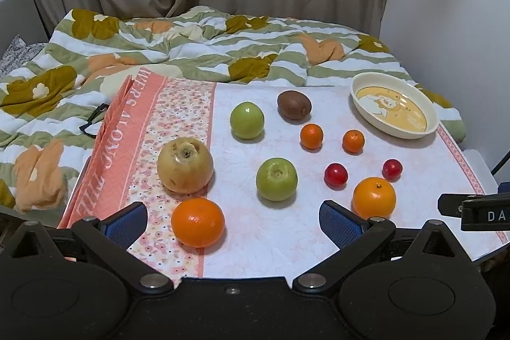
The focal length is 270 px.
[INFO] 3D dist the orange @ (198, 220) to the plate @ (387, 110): 0.419 meters
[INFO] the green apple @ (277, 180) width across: 0.050 meters
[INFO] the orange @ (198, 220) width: 0.057 meters
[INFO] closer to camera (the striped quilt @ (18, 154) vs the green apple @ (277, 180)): The green apple
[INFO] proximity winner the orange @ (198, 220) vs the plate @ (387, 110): The orange
